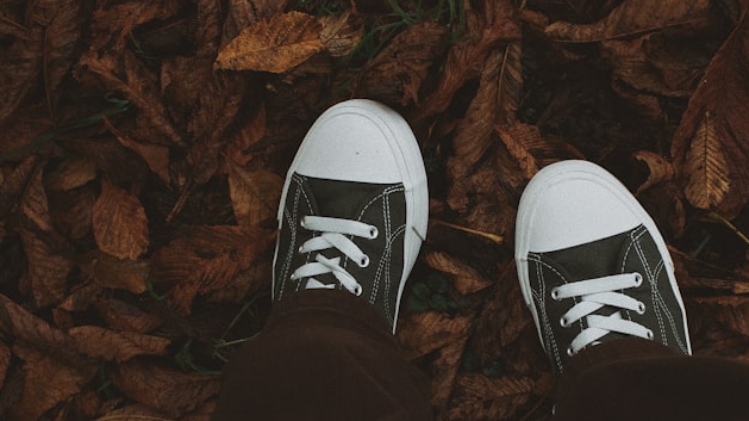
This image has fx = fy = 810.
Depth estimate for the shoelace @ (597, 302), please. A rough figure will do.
Approx. 0.58 metres
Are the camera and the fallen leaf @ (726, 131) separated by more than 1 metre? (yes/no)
No
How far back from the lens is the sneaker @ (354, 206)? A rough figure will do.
Approx. 0.60 metres
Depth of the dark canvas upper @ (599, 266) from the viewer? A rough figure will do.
Approx. 0.59 metres
